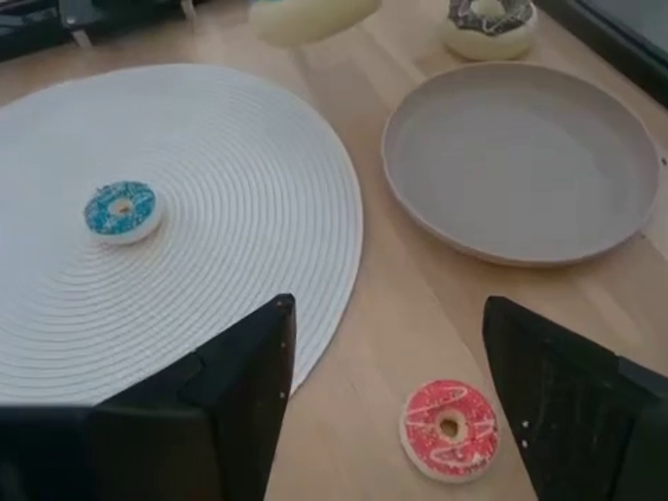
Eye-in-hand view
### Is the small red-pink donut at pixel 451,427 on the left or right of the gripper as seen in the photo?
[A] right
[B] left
A

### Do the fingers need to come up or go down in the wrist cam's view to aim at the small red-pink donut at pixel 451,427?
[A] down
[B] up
A

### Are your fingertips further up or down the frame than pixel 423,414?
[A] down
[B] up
B

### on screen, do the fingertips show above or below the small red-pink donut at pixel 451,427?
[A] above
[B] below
A

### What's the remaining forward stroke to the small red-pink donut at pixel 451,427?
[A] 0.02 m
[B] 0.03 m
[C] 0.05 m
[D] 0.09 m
D

